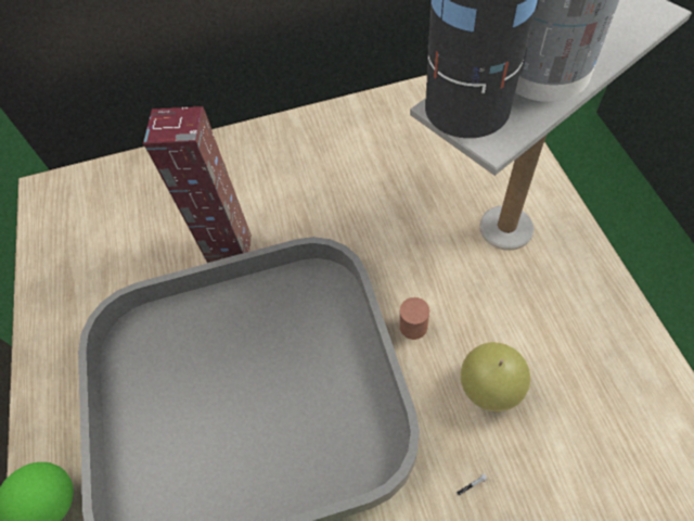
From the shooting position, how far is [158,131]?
18.08 inches

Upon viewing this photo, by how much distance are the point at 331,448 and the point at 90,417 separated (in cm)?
21.7

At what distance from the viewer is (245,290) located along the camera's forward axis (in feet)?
1.948

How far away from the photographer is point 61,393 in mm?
551

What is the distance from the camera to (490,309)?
566 mm

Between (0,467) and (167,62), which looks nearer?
(167,62)

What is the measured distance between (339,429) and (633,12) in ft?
1.382

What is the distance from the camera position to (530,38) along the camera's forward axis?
0.367 m

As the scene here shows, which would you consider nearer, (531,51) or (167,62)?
(531,51)

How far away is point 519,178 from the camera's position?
20.77 inches

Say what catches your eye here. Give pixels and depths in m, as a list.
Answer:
- ball (36,493): 0.452 m
- box (197,180): 0.493 m
- tray (244,393): 0.535 m
- cylinder (414,318): 0.527 m

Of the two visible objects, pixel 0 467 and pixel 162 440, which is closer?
pixel 162 440

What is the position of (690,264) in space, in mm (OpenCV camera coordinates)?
(969, 11, 1601)

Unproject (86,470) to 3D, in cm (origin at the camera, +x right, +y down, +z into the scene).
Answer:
(-22.0, 17.7, 47.8)

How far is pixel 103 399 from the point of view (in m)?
0.541

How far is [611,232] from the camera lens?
5.491ft

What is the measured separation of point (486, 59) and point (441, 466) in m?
0.336

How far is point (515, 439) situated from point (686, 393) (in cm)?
16.2
